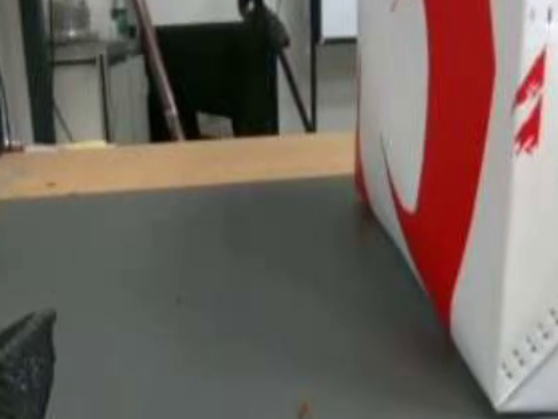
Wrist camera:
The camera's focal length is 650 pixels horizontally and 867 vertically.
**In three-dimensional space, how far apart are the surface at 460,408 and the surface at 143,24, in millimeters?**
2528 mm

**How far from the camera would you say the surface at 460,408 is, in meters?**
0.218 m

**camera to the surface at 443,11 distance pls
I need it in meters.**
0.241 m

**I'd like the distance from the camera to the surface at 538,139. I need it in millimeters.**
193 mm

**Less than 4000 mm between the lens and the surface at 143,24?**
yep

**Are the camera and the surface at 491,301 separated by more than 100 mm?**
yep

